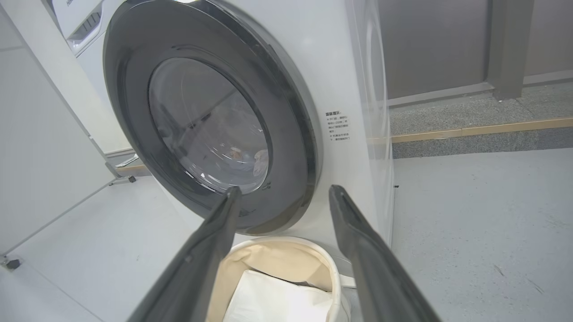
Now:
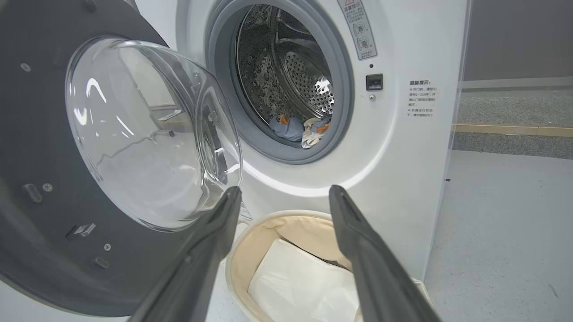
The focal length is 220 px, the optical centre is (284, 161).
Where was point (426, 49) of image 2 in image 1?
[331, 87]
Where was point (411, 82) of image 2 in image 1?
[326, 114]
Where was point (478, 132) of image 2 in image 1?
[415, 140]
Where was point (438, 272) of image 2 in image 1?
hidden
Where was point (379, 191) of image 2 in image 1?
[326, 207]
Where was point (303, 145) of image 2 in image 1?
[254, 173]
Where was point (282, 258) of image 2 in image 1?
[252, 289]
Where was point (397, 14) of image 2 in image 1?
[304, 63]
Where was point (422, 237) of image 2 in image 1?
hidden
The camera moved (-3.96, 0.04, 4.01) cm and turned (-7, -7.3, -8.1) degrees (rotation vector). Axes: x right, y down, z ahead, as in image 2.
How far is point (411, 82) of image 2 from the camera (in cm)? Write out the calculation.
Same point in image 1: (326, 114)
Lens distortion: small
With the camera's turn undone = (326, 114) rotated by (7, 7.3, 8.1) degrees = (367, 92)
Shift in x = 367 - 411 = -44 px
Pixels from centre = 367 - 284 = 83 px
Depth = (focal length * move right - pixels from centre * move ahead) / shift = (220 * (-3.96) - 83 * 4.01) / (-44) = (-871.2 - 332.83) / (-44) = -1204.03 / (-44) = 27.4 cm
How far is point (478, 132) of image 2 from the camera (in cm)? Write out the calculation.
Same point in image 1: (415, 140)
Lens distortion: too large to triangulate
Depth ≈ 76.1 cm
